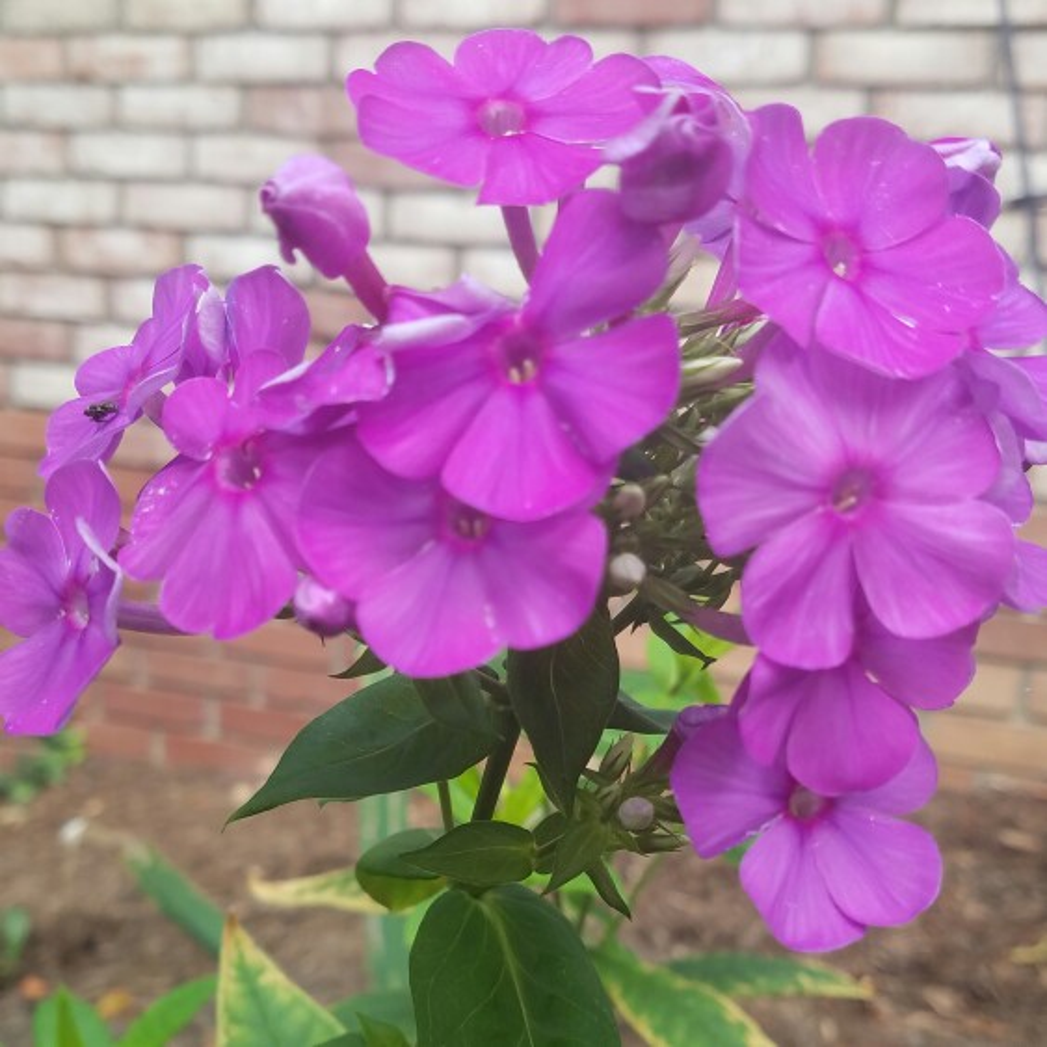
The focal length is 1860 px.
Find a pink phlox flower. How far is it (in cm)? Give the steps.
Position in the image: (854, 504)
Edge pixels: (742, 408), (984, 612)
Span in pixels = √((984 − 742)² + (612 − 408)²) = 317 px
Physical span ≈ 2.6 cm
Distance = focal length × physical span ÷ span in pixels = 1860 × 2.6 ÷ 317 = 15.3 cm
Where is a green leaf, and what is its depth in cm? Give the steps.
Position in the image: (369, 750)
Edge pixels: (229, 819), (491, 726)
Span in pixels = √((491 − 229)² + (819 − 726)²) = 278 px
Physical span ≈ 3.0 cm
Distance = focal length × physical span ÷ span in pixels = 1860 × 3.0 ÷ 278 = 20.1 cm
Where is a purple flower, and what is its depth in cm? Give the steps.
Position in the image: (534, 372)
Edge pixels: (411, 477), (664, 257)
Span in pixels = √((664 − 411)² + (477 − 257)²) = 335 px
Physical span ≈ 2.7 cm
Distance = focal length × physical span ÷ span in pixels = 1860 × 2.7 ÷ 335 = 15.0 cm
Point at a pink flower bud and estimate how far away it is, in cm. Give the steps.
Position in the image: (317, 214)
Edge pixels: (287, 162), (350, 266)
Span in pixels = √((350 − 287)² + (266 − 162)²) = 122 px
Physical span ≈ 1.1 cm
Distance = focal length × physical span ÷ span in pixels = 1860 × 1.1 ÷ 122 = 16.8 cm
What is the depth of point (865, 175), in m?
0.169
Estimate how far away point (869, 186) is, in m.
0.169
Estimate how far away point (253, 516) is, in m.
0.159
